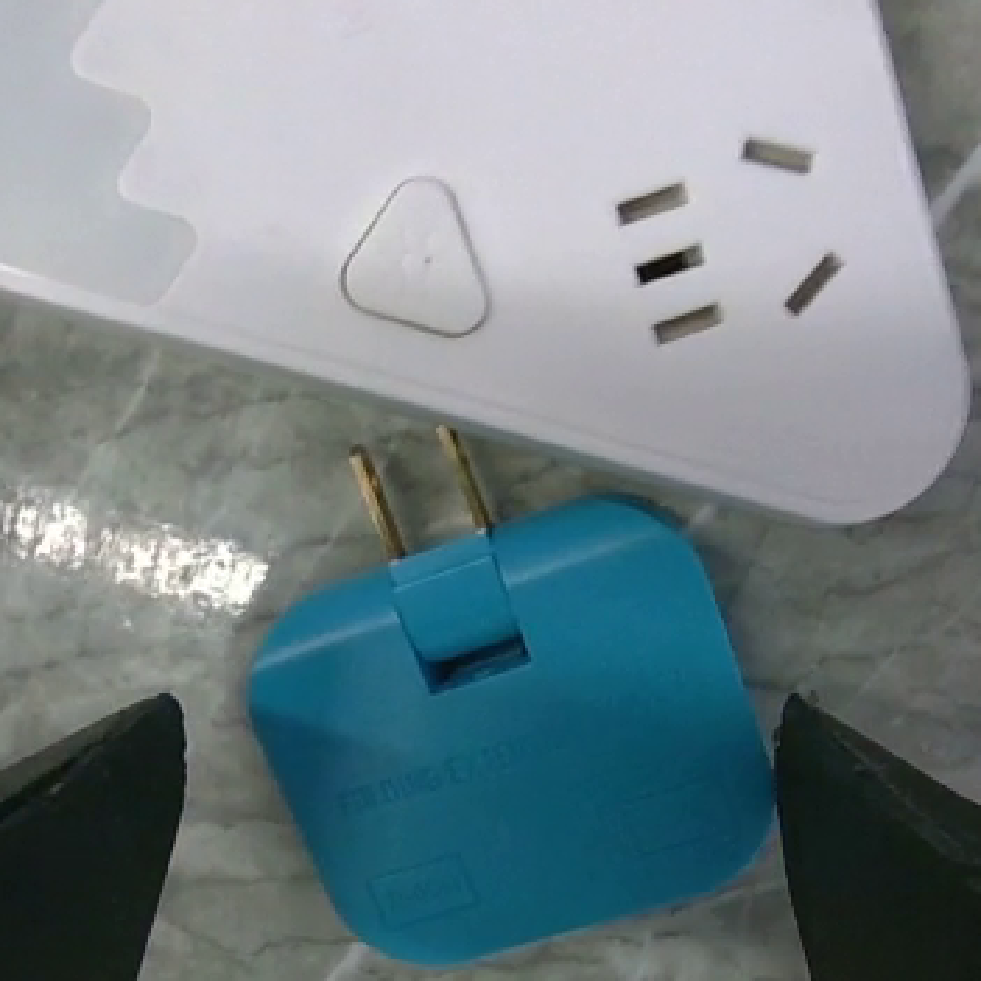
Question: If objects in the photo were listed from top to bottom, which of the blue plug or the white power strip would come earlier?
a: the white power strip
b: the blue plug
Answer: a

Question: Suppose a haze effect is added that grows stronger toward the bottom of the picture; which of the white power strip or the blue plug looks hazier?
a: the blue plug
b: the white power strip
Answer: a

